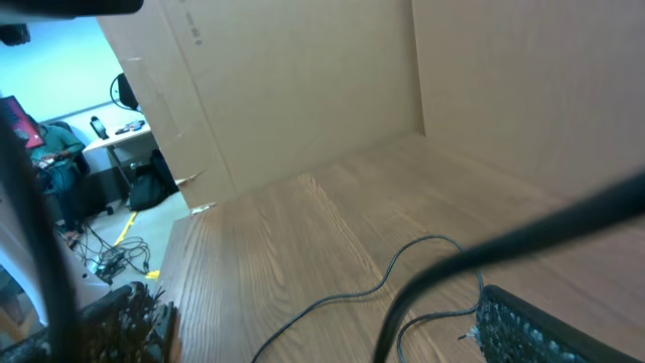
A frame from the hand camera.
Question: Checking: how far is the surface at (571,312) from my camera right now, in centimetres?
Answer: 40.7 cm

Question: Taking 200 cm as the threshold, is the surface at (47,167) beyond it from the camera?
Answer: yep

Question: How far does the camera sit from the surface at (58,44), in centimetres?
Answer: 336.3 cm

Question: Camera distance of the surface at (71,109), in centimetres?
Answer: 358.9 cm

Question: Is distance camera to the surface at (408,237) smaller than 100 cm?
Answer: yep

